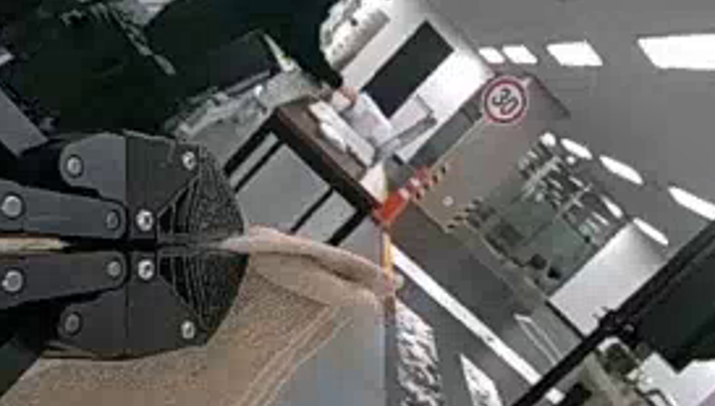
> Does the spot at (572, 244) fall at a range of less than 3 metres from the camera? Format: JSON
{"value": false}
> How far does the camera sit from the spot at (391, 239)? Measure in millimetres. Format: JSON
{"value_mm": 5773}
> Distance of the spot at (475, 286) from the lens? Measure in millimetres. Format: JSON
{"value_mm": 7130}
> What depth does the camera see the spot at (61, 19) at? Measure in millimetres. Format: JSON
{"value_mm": 424}
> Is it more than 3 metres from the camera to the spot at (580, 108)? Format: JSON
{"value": true}
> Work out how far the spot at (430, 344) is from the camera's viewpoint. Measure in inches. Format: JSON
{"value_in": 160.4}
